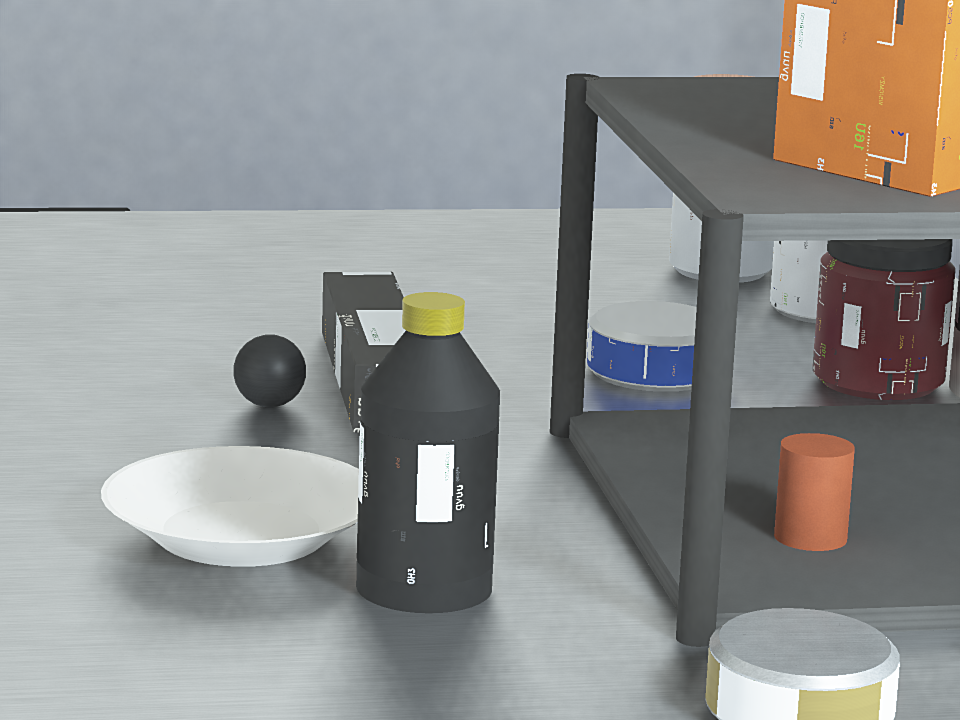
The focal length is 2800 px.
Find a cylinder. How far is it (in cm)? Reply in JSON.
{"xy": [814, 491], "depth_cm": 141.1}
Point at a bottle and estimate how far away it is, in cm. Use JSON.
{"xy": [428, 466], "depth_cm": 133.4}
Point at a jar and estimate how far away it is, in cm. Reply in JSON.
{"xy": [884, 317], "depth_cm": 168.2}
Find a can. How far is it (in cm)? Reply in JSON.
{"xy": [801, 668], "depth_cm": 122.2}
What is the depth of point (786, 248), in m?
1.85
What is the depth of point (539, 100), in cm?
469.3
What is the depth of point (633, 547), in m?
1.45
